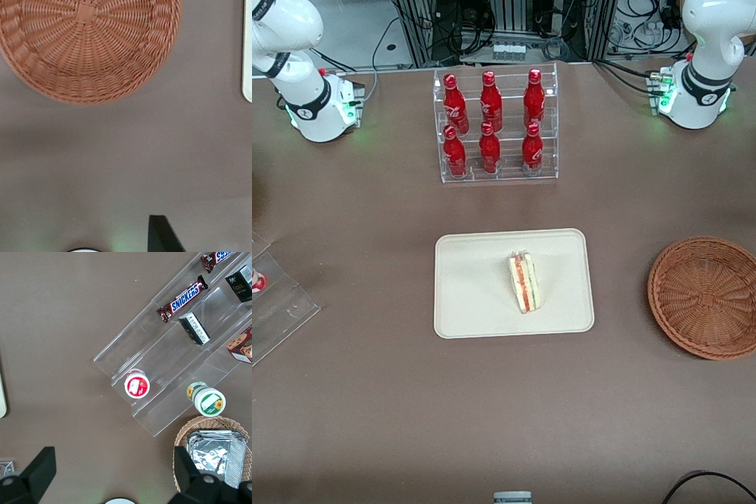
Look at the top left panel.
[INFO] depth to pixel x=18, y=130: 62.3 cm
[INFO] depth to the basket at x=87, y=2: 54.2 cm
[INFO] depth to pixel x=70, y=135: 64.3 cm
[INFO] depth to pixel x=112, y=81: 58.2 cm
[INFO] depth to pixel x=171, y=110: 65.5 cm
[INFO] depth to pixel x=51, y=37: 55.7 cm
